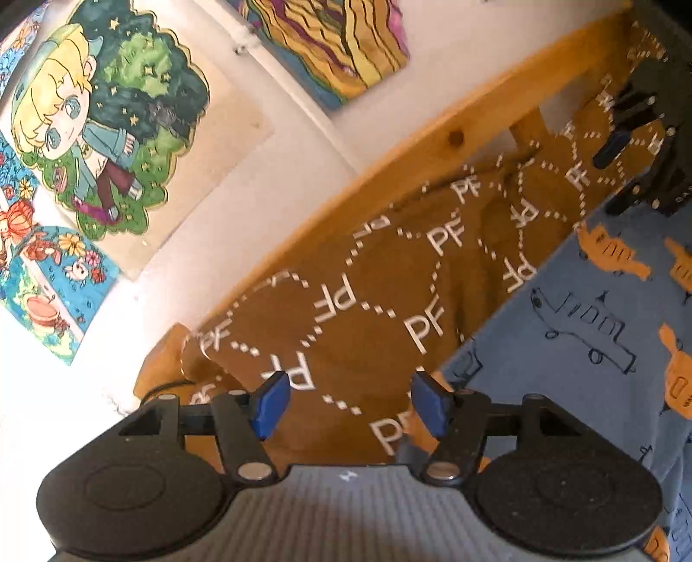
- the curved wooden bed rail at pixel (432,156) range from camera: 29.9cm.
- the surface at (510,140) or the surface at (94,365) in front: The surface at (510,140).
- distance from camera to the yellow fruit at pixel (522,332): Yellow fruit not found.
